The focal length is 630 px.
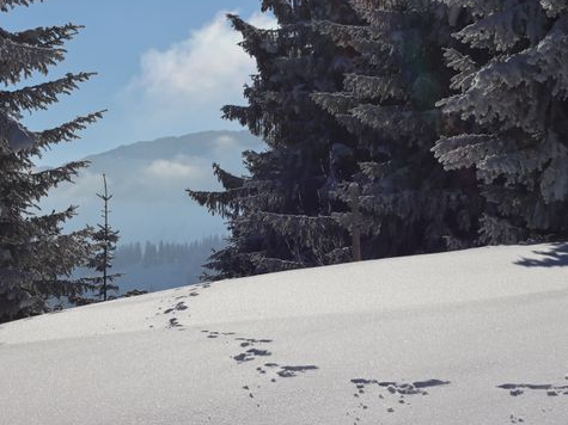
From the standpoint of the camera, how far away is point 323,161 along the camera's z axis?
17.8 meters

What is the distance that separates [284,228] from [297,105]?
3.76 m

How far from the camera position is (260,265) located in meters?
17.3

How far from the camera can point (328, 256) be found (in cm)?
1508

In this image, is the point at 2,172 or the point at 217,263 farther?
the point at 217,263

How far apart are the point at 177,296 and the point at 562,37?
6.24 m

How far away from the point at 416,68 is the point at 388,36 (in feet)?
2.98

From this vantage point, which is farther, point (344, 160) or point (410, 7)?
point (344, 160)

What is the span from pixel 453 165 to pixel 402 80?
142 inches

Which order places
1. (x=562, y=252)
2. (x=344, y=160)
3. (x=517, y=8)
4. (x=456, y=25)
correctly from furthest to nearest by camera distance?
(x=344, y=160)
(x=456, y=25)
(x=517, y=8)
(x=562, y=252)

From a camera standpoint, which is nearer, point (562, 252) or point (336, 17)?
point (562, 252)

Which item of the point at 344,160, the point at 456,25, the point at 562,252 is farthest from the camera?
the point at 344,160

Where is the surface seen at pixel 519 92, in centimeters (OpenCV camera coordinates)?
(350, -178, 935)

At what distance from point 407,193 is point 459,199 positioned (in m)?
1.04

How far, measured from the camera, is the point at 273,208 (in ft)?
58.5

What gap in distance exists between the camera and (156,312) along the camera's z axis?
7188mm

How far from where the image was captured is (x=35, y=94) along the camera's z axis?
13313 millimetres

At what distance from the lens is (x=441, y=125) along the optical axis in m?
12.4

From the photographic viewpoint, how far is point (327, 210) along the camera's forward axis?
17136mm

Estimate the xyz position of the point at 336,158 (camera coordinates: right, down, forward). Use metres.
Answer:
(1.37, -1.41, 16.47)

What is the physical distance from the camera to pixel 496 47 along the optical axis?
9.78 meters

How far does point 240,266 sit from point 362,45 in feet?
27.1

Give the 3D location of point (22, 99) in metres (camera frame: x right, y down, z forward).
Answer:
(-5.42, -2.34, 13.24)
